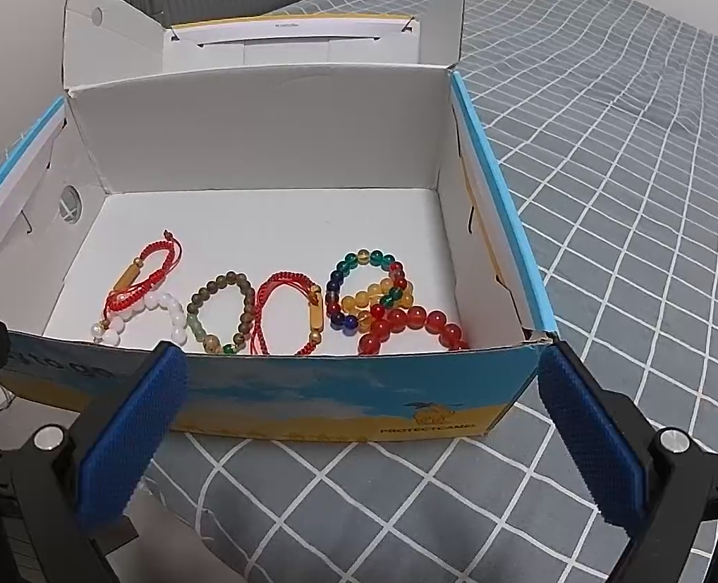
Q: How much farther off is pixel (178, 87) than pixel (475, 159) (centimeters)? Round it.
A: 5
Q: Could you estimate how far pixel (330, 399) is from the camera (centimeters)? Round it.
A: 19
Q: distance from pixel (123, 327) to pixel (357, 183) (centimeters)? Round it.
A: 23
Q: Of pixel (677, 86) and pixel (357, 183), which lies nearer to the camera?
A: pixel (357, 183)
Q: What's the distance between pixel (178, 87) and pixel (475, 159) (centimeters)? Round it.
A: 23
